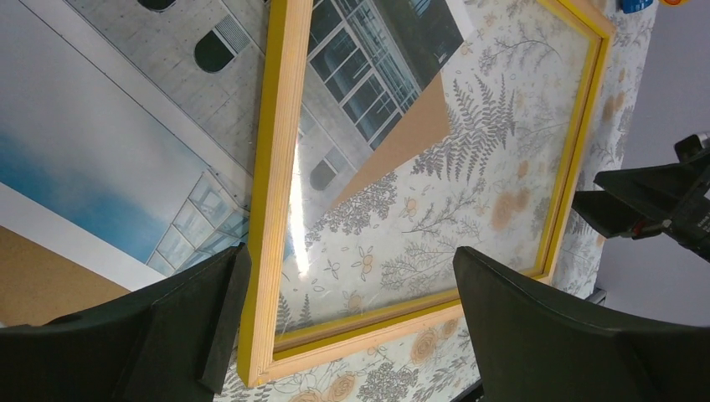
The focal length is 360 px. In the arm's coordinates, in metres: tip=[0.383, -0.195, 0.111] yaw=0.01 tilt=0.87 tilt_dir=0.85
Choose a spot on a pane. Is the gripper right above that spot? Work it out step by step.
Pane: pixel (353, 70)
Spot straight below the gripper: (270, 210)
Offset right in the picture ≈ 0.070 m
Offset up in the picture ≈ 0.080 m
Picture right, in the arm's axes = (cos(yaw), sin(yaw)) = (cos(0.01), sin(0.01)) = (1.000, 0.010)
Picture up, in the arm's axes = (-sin(yaw), cos(yaw)) = (-0.010, 1.000)
Move = offset right * picture right + offset up * picture up = 0.070 * (1.000, 0.010) + 0.080 * (-0.010, 1.000) = (0.069, 0.081) m
New position = tip + move = (0.383, -0.195) + (0.069, 0.081) = (0.452, -0.114) m
Distance to move = sqrt(0.069^2 + 0.081^2) = 0.106 m
Lined up (within 0.02 m)? 0.106 >= 0.02, so no
